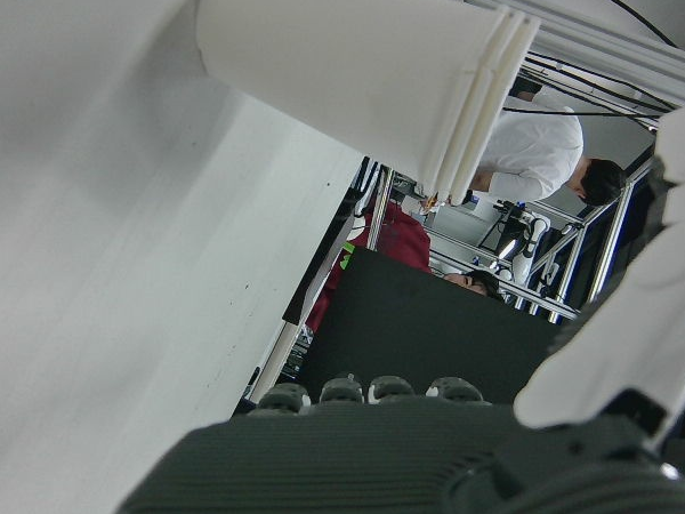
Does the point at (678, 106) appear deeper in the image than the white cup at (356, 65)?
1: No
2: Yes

2

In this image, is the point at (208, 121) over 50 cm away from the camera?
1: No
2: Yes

1

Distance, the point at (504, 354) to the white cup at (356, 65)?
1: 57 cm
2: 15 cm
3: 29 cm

1

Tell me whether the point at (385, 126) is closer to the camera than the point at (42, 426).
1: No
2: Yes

2

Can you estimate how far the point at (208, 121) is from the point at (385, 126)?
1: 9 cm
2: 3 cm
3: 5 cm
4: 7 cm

1

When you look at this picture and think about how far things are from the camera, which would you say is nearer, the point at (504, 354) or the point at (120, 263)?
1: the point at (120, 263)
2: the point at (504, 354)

1

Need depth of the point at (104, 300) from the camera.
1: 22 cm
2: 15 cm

1

